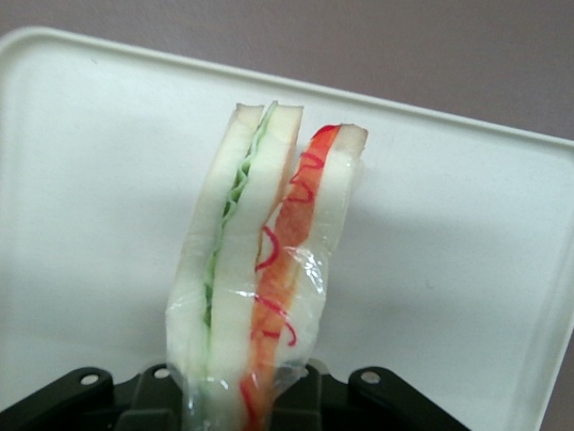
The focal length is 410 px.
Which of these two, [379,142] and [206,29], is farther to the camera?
[379,142]

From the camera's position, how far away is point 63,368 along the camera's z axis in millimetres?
257

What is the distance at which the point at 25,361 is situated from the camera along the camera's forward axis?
0.830ft

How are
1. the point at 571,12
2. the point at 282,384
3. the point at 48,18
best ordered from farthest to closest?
1. the point at 571,12
2. the point at 48,18
3. the point at 282,384

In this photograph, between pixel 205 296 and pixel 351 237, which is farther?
pixel 351 237

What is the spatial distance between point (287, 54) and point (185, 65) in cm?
5.8

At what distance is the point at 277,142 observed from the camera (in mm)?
145

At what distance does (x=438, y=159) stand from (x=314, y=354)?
5.76 inches

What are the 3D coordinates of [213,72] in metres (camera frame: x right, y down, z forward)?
(-0.042, -0.081, 0.231)

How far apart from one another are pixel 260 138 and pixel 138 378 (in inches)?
3.37

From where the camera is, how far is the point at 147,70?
0.747 ft

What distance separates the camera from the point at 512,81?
9.81 inches

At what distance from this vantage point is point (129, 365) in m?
0.261

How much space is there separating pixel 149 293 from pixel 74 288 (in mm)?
46

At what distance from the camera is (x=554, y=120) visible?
256 mm

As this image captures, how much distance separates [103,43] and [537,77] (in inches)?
9.95

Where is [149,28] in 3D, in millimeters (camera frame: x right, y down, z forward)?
(-77, -104, 224)

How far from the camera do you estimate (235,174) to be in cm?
14.2

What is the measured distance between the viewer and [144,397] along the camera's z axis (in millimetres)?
106

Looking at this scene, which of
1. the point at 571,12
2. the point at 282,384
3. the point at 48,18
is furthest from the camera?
the point at 571,12

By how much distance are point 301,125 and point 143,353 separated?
17.3 cm

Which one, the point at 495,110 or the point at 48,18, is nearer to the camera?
the point at 48,18

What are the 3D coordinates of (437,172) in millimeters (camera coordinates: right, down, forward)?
(92, -27, 256)
